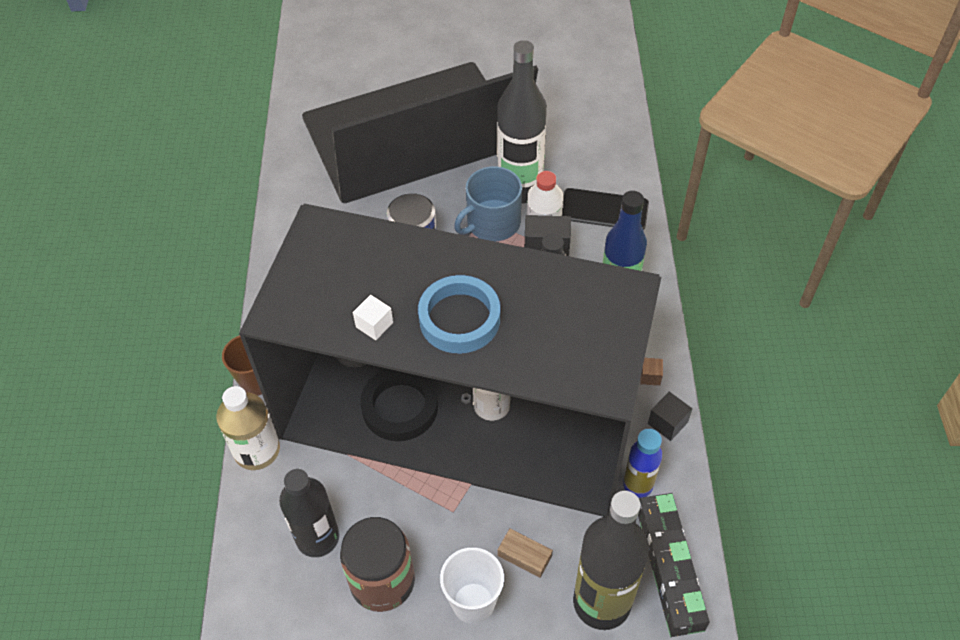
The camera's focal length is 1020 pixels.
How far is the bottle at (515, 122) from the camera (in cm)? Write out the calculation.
Actual span ≈ 7.2 cm
Opposite edges: (498, 122), (545, 122)
Span in pixels = 545 - 498 = 47 px
Depth = focal length * actual span / span in pixels = 1020 * 7.2 / 47 = 156.3 cm
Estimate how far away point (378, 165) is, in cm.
165.6
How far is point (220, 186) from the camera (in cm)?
299.8
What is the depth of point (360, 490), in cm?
142.3
